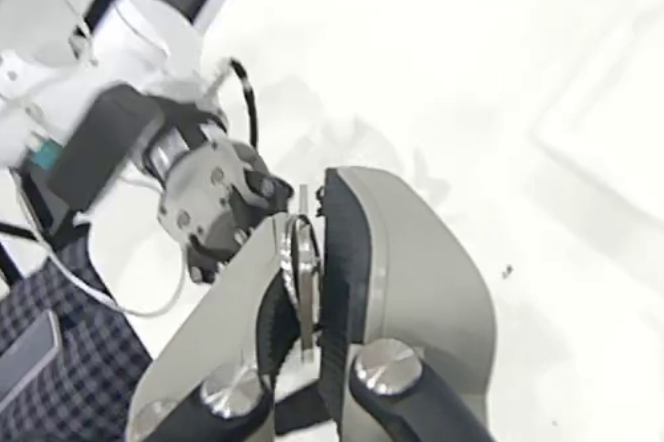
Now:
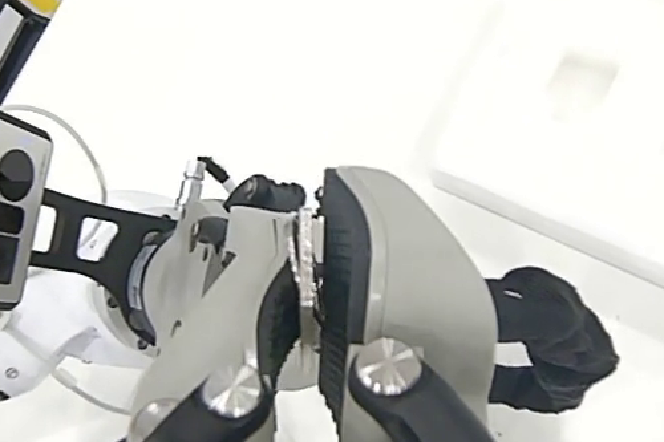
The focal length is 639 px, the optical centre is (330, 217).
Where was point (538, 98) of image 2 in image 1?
out of view
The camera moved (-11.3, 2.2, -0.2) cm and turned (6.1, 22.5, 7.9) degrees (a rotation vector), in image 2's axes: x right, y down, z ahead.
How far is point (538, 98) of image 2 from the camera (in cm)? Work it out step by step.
Same point in image 1: out of view, so can't triangulate
Estimated depth ≈ 45.8 cm
